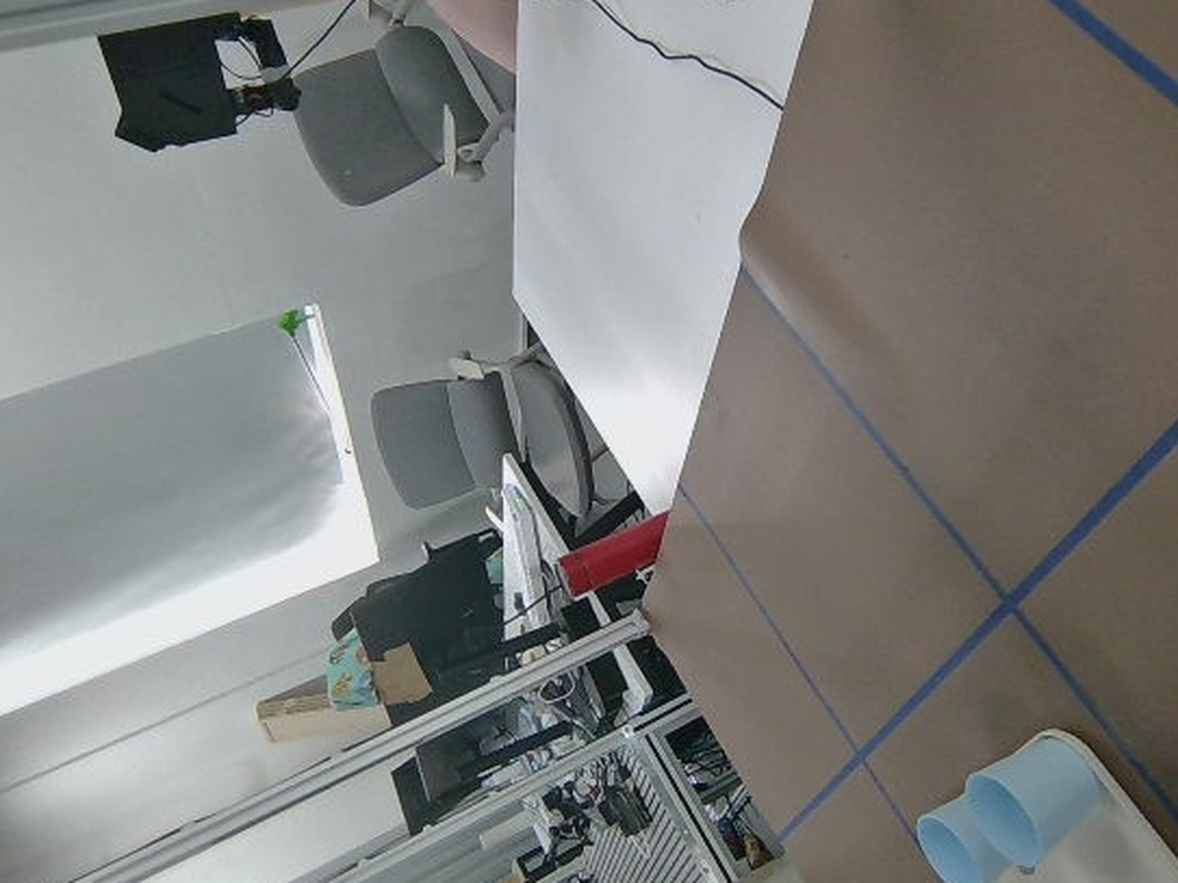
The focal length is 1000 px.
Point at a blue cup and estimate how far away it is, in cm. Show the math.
Position in the image: (1038, 792)
Edge pixels: (987, 836), (1077, 751)
Span in pixels = sqrt((1077 - 987)^2 + (836 - 751)^2) = 124 px
Actual span ≈ 9.8 cm
Distance from the camera = focal length * actual span / span in pixels = 1000 * 9.8 / 124 = 79.0 cm
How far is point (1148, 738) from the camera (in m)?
0.715
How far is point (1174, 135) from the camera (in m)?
0.533
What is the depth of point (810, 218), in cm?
84.0
